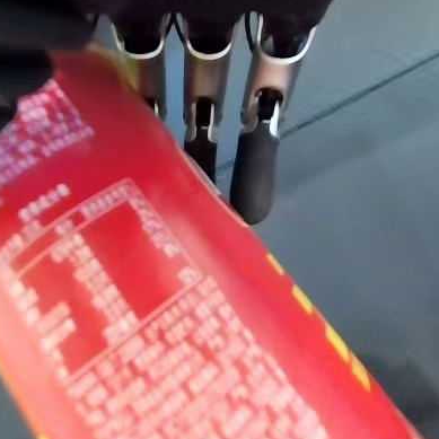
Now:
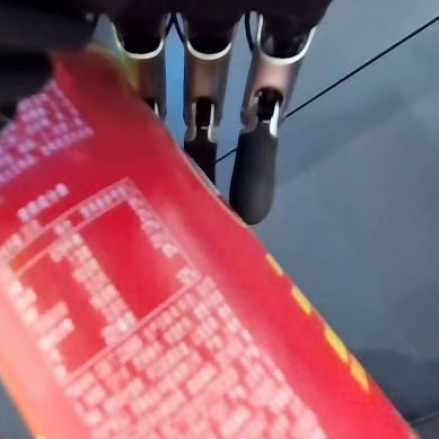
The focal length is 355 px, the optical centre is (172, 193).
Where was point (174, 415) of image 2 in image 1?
moved
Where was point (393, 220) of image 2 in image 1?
[351, 255]
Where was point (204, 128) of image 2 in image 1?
on the gripper
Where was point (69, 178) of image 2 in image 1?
moved
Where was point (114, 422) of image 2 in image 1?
moved
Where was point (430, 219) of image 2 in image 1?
[384, 257]
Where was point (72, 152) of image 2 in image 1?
moved
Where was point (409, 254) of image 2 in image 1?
[362, 288]
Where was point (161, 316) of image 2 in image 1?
moved
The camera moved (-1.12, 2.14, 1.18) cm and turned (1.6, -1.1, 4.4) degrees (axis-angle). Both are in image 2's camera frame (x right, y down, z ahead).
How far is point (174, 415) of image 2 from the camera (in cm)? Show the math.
In image 1: it moved, so can't triangulate
Estimated depth ≈ 6.3 cm
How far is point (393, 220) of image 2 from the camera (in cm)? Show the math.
In image 1: (351, 255)
Lens distortion: small
Without the rotation = (351, 255) rotated by (-1.6, 1.1, -4.4) degrees = (365, 252)
Parallax in y = 252 - 220 = 32 px
Pixels from centre = 252 - 193 = 59 px
Depth = (focal length · move down - pixels from centre · move ahead) / parallax = (355 · 2.14 - 59 · 1.18) / 32 = (759.7 - 69.62) / 32 = 690.08 / 32 = 21.6 cm
